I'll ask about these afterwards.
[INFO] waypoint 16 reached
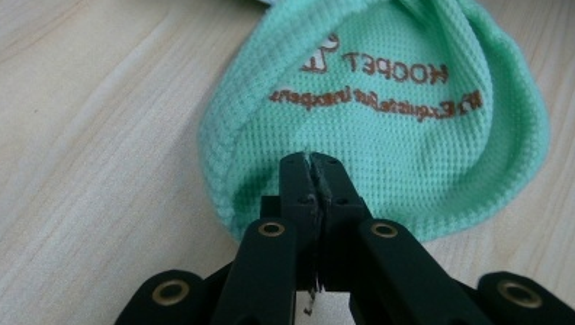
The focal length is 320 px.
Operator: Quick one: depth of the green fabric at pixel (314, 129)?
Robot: Measured from the camera, the green fabric at pixel (314, 129) is 10.5 cm away.
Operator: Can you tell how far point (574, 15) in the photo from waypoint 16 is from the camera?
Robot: Looking through the camera, point (574, 15) in the photo from waypoint 16 is about 16.0 cm away.
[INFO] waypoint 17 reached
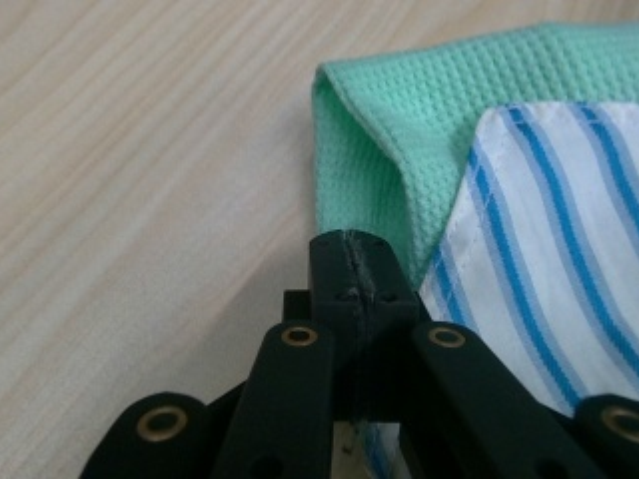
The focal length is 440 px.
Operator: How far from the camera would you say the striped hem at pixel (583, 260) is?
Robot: The range from the camera to the striped hem at pixel (583, 260) is 9.1 cm.
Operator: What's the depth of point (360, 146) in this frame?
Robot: Point (360, 146) appears at a camera distance of 9.9 cm.
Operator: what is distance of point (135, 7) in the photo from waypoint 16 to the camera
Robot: The depth of point (135, 7) in the photo from waypoint 16 is 12.4 cm.
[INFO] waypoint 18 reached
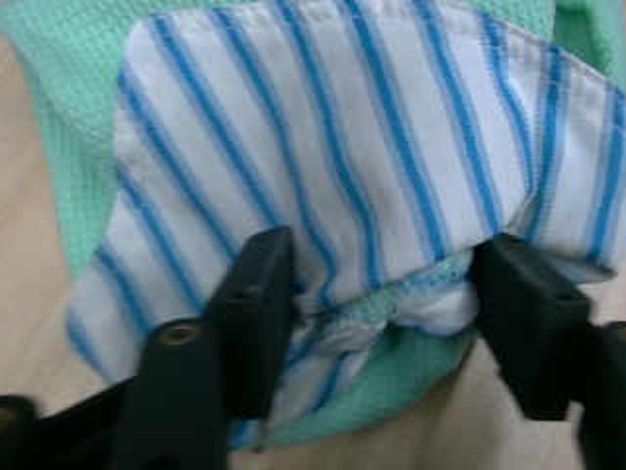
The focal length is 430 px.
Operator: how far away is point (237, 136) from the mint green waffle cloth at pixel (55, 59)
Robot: The actual distance between the mint green waffle cloth at pixel (55, 59) and point (237, 136) is close to 5.0 cm.
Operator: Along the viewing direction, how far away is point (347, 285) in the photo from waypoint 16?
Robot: The estimated depth of point (347, 285) in the photo from waypoint 16 from the camera is 7.7 cm.
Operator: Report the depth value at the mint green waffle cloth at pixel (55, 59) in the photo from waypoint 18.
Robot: The estimated depth of the mint green waffle cloth at pixel (55, 59) in the photo from waypoint 18 from the camera is 10.4 cm.
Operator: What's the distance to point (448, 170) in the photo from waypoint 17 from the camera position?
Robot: The distance between the lens and point (448, 170) in the photo from waypoint 17 is 9.1 cm.
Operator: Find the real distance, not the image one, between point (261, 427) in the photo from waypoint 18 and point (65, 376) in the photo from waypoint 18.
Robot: The distance separating point (261, 427) in the photo from waypoint 18 and point (65, 376) in the photo from waypoint 18 is roughly 5.8 cm.
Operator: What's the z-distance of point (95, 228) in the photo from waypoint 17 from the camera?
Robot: Relative to the camera, point (95, 228) in the photo from waypoint 17 sits at a depth of 11.7 cm.
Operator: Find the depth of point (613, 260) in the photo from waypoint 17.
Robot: The depth of point (613, 260) in the photo from waypoint 17 is 9.1 cm.
